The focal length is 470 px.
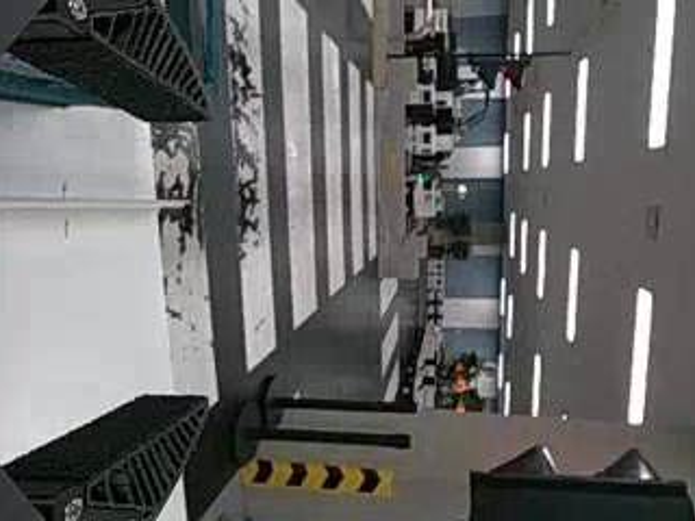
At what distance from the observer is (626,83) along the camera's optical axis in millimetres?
4280

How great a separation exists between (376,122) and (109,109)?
612.1cm

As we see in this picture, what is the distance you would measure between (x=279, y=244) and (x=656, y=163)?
9.950 ft

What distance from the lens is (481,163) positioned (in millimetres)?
14016

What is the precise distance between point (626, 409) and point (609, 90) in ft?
10.701

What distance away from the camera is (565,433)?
2.729 meters

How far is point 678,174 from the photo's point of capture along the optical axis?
3.201m

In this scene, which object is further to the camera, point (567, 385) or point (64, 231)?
point (567, 385)

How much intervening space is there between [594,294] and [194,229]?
15.472 feet

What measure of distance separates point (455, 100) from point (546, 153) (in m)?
2.641

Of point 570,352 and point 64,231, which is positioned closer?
point 64,231

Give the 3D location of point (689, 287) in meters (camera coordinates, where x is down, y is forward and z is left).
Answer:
(0.187, 3.014, -2.336)

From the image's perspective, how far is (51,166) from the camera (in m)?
0.465

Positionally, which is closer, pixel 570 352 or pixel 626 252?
pixel 626 252

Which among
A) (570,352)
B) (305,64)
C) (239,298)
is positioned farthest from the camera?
(570,352)

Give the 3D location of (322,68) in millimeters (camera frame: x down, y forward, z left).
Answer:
(-1597, 3923, 200)

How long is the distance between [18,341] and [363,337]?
214.91 inches

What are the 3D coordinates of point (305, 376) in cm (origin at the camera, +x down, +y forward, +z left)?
(87.2, 357.3, 30.9)

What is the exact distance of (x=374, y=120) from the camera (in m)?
6.245

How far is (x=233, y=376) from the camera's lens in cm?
246.2

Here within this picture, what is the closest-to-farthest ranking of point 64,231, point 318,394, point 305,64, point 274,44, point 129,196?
point 64,231 < point 129,196 < point 274,44 < point 305,64 < point 318,394

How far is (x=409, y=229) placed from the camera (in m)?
9.663

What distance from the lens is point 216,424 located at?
7.509ft
